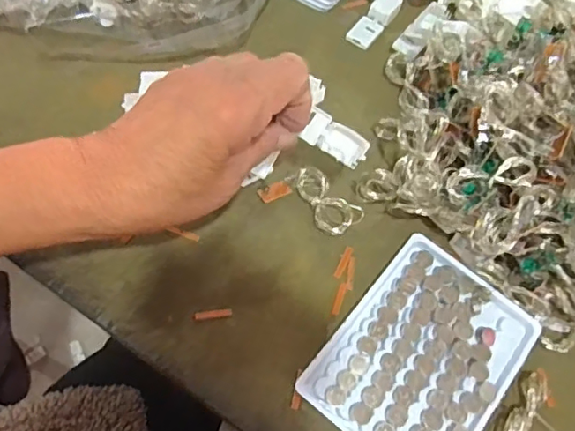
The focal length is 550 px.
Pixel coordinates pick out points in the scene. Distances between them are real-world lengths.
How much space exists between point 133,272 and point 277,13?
0.774ft

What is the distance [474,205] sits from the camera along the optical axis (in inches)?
13.35

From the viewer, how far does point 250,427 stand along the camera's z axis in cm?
30.2

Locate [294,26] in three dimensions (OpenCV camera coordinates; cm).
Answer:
(0.4, -14.6, 43.3)

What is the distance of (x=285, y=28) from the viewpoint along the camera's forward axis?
0.430 m

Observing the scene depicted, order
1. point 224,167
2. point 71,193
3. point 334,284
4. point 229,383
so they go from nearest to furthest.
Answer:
point 71,193, point 224,167, point 229,383, point 334,284

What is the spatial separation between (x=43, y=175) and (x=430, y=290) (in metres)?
0.233

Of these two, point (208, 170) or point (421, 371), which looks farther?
point (421, 371)

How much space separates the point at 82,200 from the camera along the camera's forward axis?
0.832 feet

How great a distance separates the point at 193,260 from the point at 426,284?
5.70 inches

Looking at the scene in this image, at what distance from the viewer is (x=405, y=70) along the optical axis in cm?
41.7

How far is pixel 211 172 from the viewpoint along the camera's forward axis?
270 mm

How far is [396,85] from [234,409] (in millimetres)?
263

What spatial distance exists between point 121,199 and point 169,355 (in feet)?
0.338

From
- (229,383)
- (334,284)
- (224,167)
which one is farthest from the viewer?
(334,284)

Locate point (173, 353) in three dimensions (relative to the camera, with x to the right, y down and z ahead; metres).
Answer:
(-0.066, 0.080, 0.310)

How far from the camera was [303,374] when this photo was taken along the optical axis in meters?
0.313

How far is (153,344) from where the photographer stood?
311mm

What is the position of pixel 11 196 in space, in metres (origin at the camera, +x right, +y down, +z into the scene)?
(-0.127, -0.009, 0.244)

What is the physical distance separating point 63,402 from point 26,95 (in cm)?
23.8

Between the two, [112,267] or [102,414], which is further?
[102,414]

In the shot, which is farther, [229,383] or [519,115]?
[519,115]

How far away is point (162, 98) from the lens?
0.905 ft
